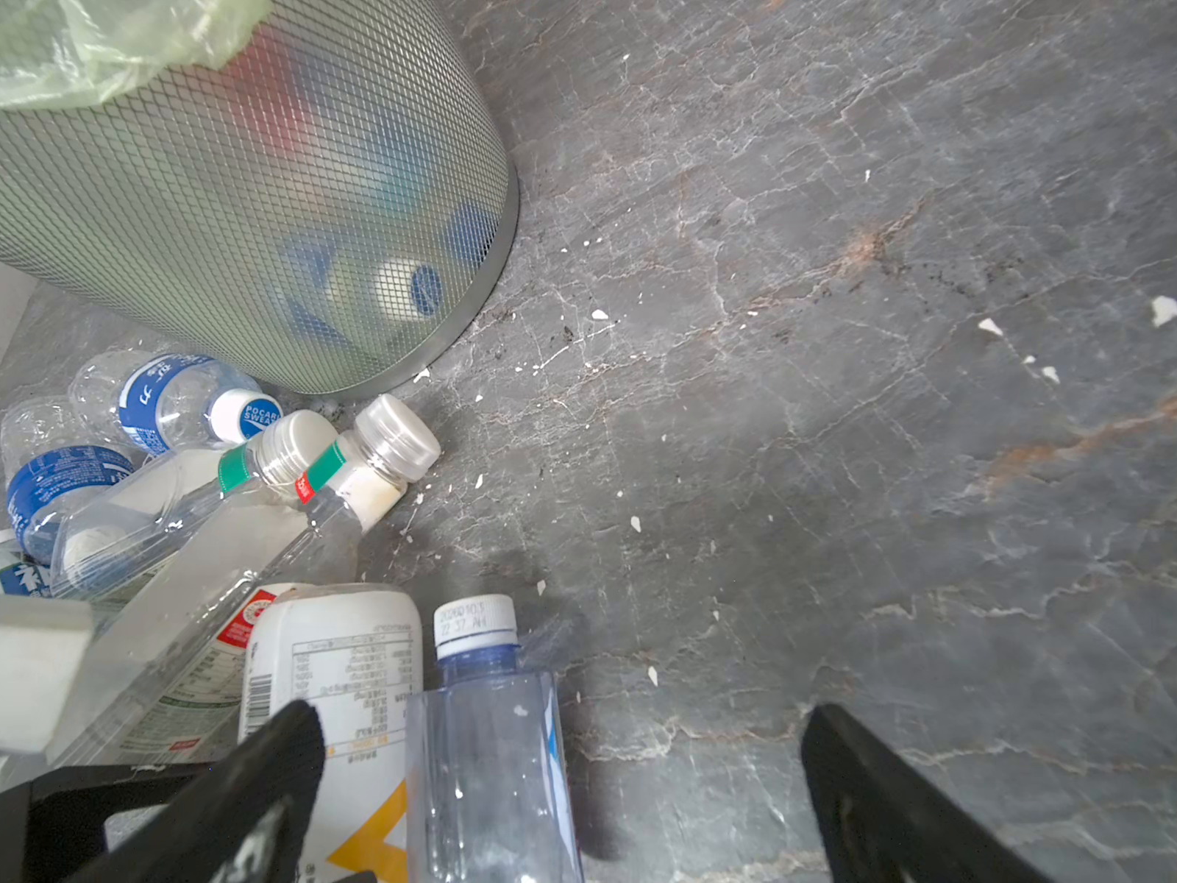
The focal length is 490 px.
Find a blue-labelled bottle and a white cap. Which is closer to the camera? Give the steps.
Blue-labelled bottle: at (485, 783), depth ~ 15.6 cm
White cap: at (475, 623), depth ~ 18.3 cm
Compare the depths: 15.6 < 18.3
Closer to the camera: blue-labelled bottle
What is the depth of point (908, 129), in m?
0.225
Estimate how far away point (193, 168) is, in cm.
17.3
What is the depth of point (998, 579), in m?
0.162
